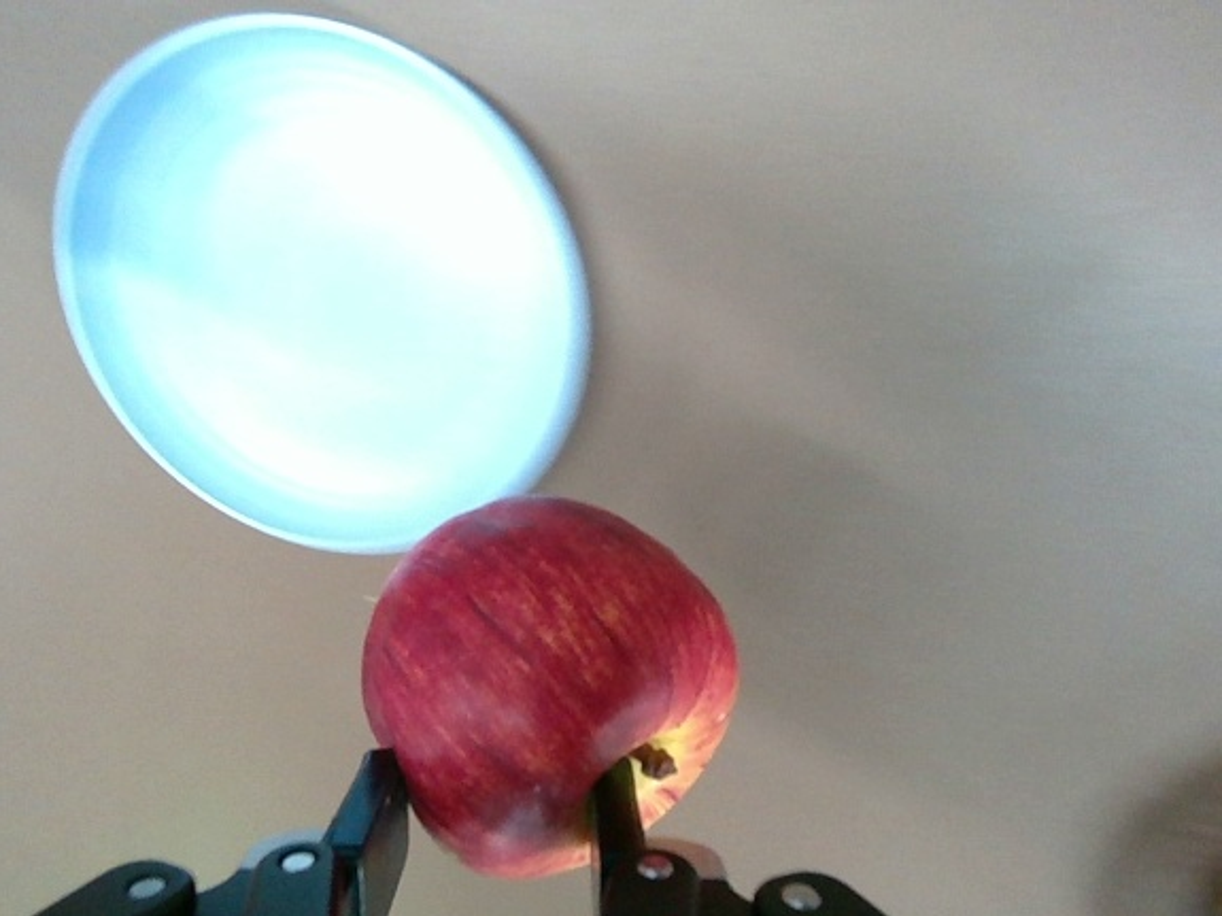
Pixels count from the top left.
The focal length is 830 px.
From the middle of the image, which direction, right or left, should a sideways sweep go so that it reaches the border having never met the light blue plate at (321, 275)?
right
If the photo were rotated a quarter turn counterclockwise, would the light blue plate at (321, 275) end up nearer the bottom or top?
bottom
